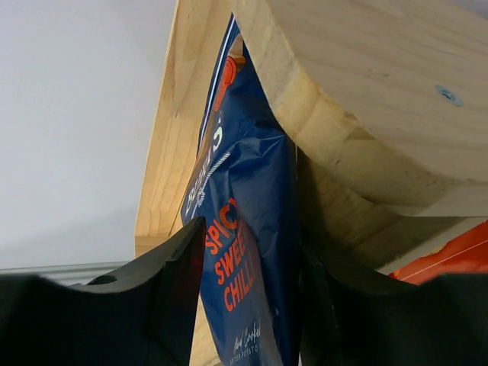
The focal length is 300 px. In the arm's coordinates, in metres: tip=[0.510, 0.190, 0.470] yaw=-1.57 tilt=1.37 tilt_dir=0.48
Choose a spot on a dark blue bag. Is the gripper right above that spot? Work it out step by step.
Dark blue bag: at (242, 182)
Where the gripper would land: (243, 225)
Gap right in the image ≈ 0.033 m
Gap up in the image ≈ 0.014 m
Image right, in the arm's axes = (cos(yaw), sin(yaw)) = (cos(-1.57), sin(-1.57)) = (0.001, -1.000)
Image up, in the arm's axes = (-sin(yaw), cos(yaw)) = (1.000, 0.001)
Move = gap right * image right + gap up * image up = 0.033 * (0.001, -1.000) + 0.014 * (1.000, 0.001) = (0.014, -0.033) m
Target = tip + move = (0.510, 0.190) + (0.014, -0.033) = (0.524, 0.157) m
Distance to move = sqrt(0.014^2 + (-0.033)^2) = 0.036 m
Lined up (within 0.02 m)? 0.036 >= 0.02, so no
